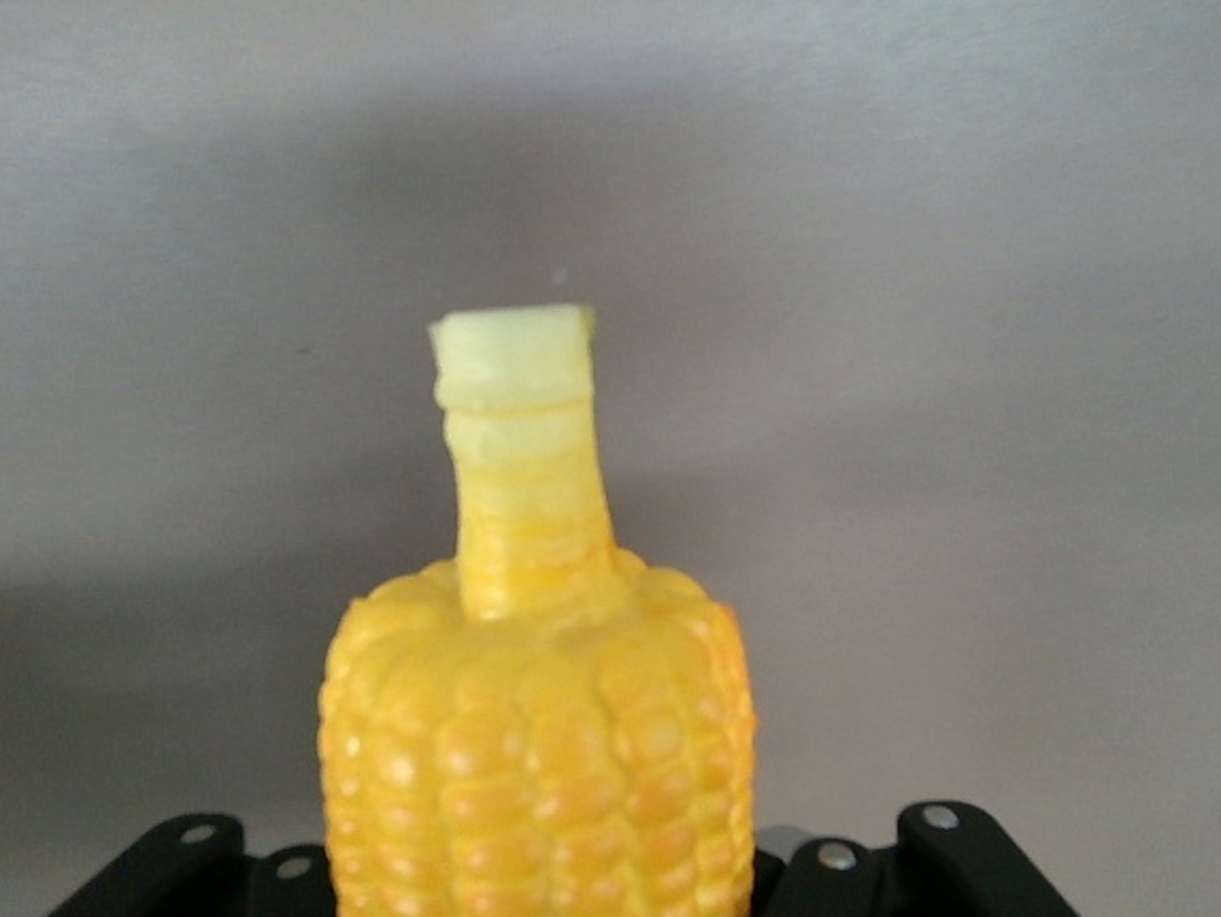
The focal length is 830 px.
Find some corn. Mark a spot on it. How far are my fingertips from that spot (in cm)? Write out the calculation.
Where the fingertips would meet: at (582, 769), depth ≈ 16.4 cm
Corn: at (537, 807), depth ≈ 8.3 cm
Forward = object depth - fingertip depth = 8.3 - 16.4 = -8.1 cm
Right of the fingertips ≈ 0.1 cm
Down from the fingertips ≈ -2.6 cm
Distance = √(forward² + right² + down²) = √((-8.1)² + 0.1² + (-2.6)²) = 8.5 cm
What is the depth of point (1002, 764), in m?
0.298
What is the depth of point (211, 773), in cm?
32.0
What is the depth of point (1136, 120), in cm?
20.5
